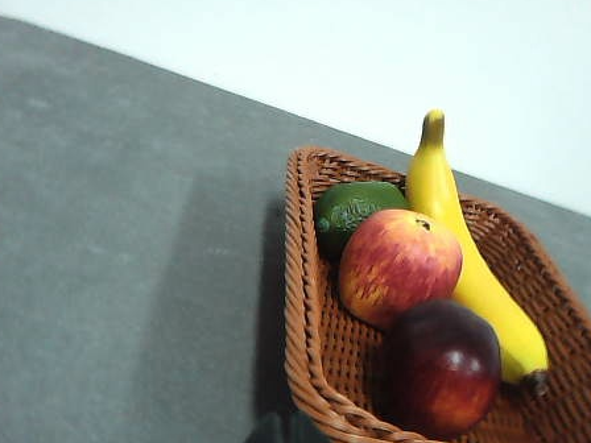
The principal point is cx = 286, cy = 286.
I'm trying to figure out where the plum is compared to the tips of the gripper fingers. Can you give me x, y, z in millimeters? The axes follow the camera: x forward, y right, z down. (148, 71, 7)
